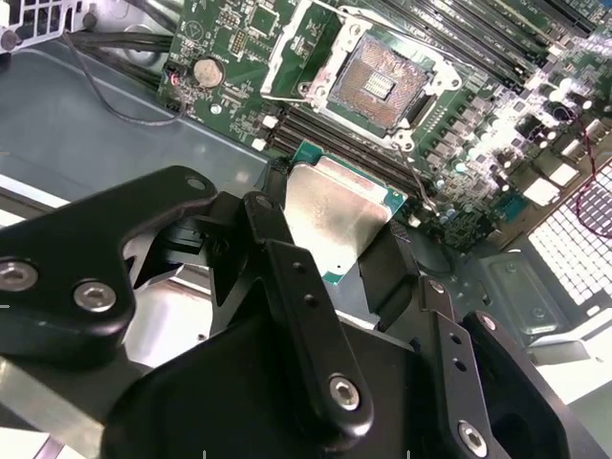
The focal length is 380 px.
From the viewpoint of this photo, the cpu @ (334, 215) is 0.15 m away.
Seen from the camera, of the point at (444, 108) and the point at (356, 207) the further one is the point at (444, 108).
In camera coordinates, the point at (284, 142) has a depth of 0.30 m.
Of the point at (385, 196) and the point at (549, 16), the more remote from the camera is the point at (549, 16).
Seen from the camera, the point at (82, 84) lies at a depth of 0.26 m.
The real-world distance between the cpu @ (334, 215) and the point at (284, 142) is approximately 0.17 m.
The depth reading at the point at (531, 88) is 0.26 m.
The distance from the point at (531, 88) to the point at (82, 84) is 0.31 m.
